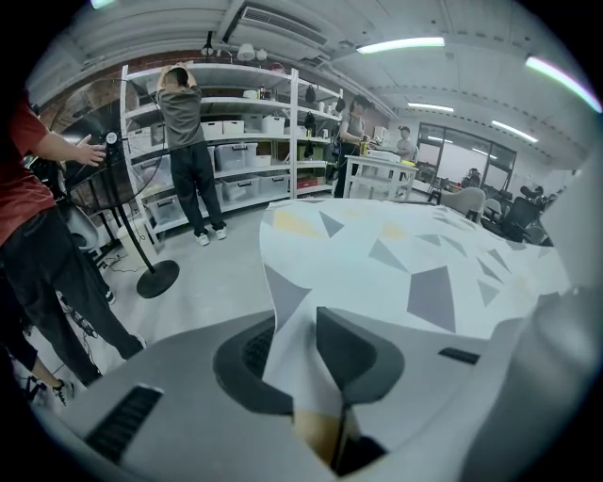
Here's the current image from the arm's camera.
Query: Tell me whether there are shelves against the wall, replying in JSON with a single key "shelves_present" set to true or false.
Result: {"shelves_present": true}
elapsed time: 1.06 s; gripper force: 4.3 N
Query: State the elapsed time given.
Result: 1.06 s
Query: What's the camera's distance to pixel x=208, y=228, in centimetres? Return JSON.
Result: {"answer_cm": 152}
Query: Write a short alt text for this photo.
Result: A fisheye view of a gripper holding a patterned cloth in a workshop with people and storage shelves.
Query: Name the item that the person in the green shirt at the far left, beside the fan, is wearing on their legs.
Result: The shirt is red, not green; they're wearing dark trousers.
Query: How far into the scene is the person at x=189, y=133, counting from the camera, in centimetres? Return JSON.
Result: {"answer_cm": 77}
